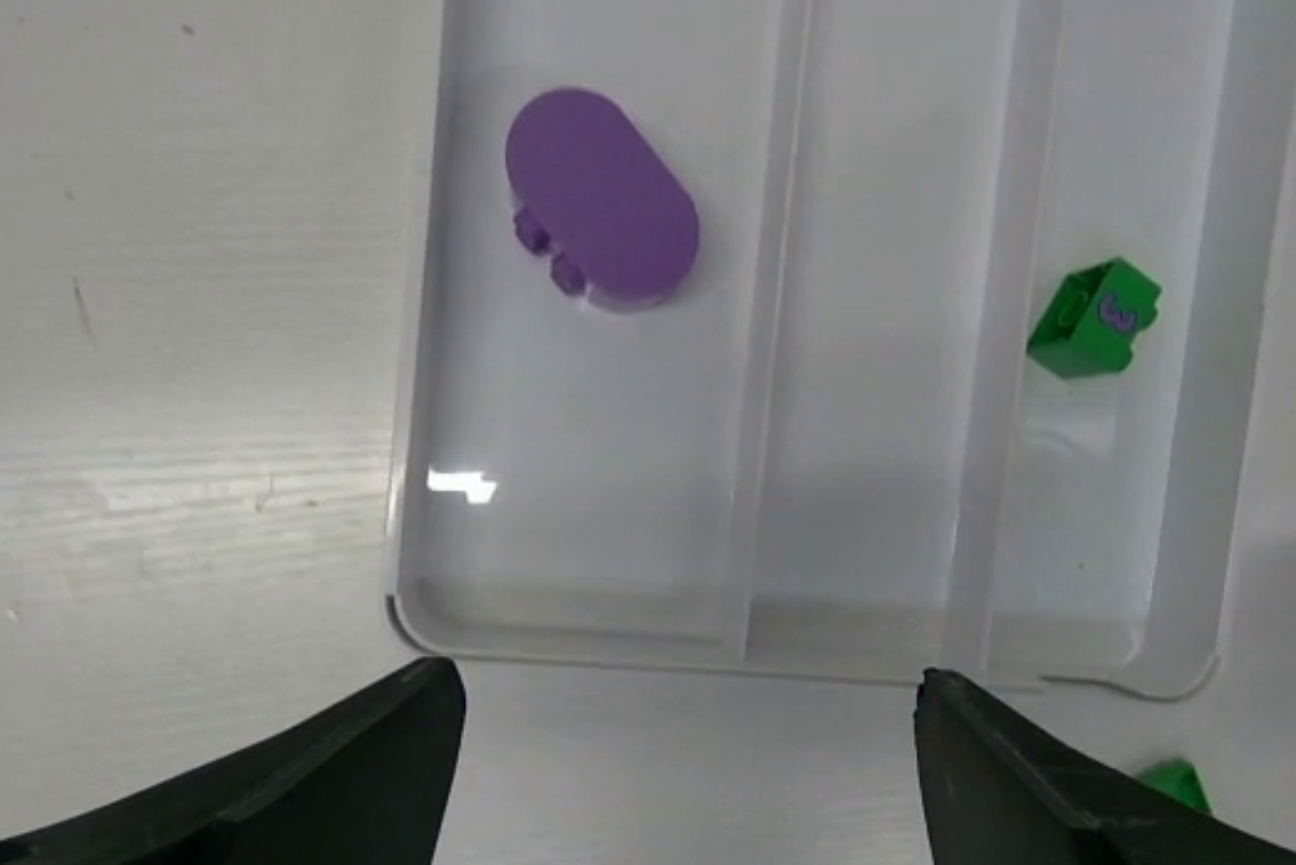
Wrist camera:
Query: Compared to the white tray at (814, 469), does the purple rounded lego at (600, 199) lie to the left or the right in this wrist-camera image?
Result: left
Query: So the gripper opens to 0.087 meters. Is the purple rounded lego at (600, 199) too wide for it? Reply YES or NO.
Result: NO
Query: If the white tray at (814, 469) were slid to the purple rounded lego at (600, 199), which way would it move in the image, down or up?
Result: up
